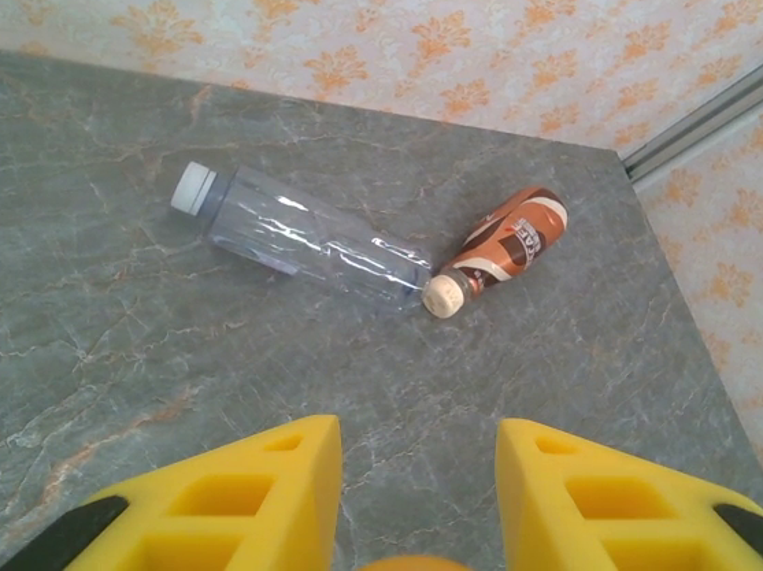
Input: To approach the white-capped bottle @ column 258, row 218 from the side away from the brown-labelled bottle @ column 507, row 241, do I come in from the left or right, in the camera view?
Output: left
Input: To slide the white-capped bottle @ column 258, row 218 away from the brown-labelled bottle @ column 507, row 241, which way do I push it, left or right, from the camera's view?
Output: left
